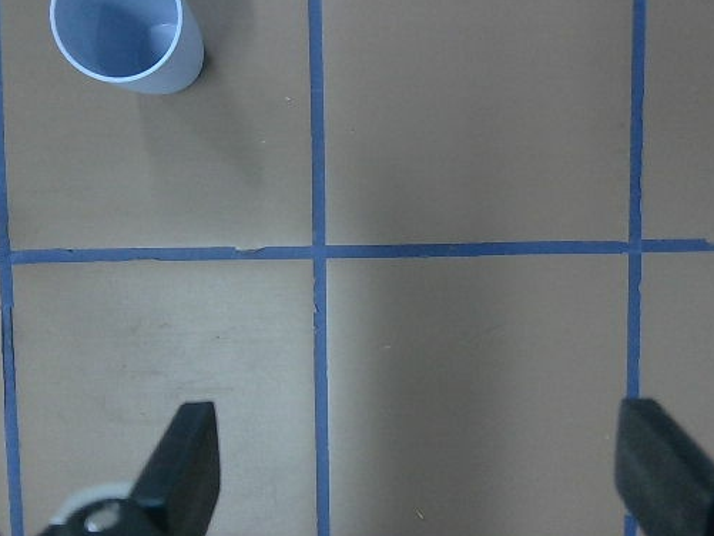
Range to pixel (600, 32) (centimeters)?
Depth: 48.7 cm.

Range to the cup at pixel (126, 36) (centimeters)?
Depth: 47.8 cm.

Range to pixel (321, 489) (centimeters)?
Depth: 51.9 cm.

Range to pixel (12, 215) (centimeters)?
Depth: 50.6 cm.

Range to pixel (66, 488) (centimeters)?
Depth: 52.3 cm.

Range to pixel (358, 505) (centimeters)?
Depth: 52.0 cm.

